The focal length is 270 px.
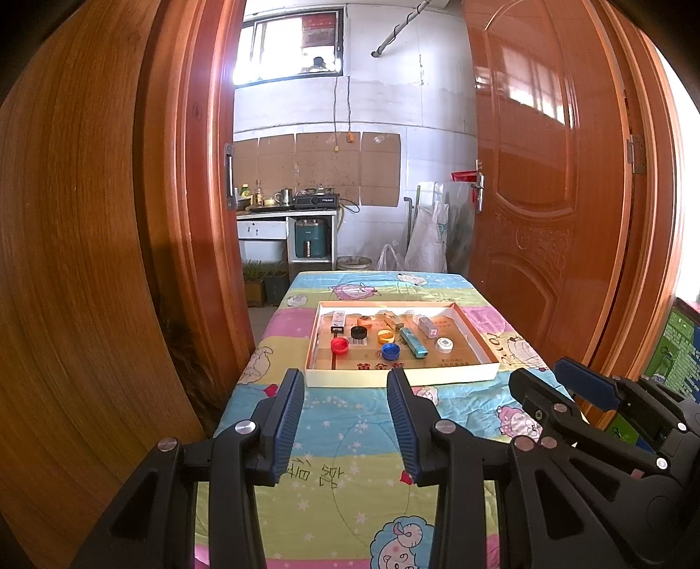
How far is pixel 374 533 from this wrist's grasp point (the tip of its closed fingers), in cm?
18.8

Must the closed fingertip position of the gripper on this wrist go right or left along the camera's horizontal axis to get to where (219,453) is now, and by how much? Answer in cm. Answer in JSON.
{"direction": "left", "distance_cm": 3.7}

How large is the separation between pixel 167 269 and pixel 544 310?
3.118 ft

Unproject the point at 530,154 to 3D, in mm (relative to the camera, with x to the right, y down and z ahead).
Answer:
(626, -520, 654)

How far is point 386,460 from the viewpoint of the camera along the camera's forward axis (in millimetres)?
267

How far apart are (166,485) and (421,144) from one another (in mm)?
2493

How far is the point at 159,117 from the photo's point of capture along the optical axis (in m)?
0.189

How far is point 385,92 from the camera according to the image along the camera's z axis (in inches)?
69.30

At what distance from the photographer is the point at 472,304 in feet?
2.096

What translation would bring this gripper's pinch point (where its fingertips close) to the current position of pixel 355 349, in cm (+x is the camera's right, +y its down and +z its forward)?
(1.4, 3.9, 32.6)

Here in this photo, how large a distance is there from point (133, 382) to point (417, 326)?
48.8cm

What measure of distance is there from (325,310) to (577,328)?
68.5 cm

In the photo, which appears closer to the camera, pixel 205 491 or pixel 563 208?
pixel 205 491

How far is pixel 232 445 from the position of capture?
0.067 metres

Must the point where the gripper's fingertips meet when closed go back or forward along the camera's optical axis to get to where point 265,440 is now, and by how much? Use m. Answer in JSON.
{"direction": "back", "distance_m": 0.058}

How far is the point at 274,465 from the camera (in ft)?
0.221

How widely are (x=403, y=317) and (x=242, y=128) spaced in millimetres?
2348

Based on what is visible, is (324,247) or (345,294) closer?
(345,294)

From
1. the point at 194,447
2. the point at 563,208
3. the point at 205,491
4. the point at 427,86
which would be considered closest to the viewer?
the point at 194,447

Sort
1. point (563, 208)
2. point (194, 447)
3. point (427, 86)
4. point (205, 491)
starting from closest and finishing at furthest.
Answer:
point (194, 447), point (205, 491), point (563, 208), point (427, 86)

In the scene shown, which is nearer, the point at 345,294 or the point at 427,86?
the point at 345,294

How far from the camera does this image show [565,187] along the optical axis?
0.527 metres

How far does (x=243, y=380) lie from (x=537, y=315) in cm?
86.3

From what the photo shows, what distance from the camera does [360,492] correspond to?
0.229 m

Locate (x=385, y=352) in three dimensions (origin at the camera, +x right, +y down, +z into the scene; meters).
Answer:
(0.063, 0.077, 0.442)

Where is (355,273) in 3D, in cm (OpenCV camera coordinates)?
(2.5, -10.2, 84.0)

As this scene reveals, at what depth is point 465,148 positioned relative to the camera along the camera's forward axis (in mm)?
1941
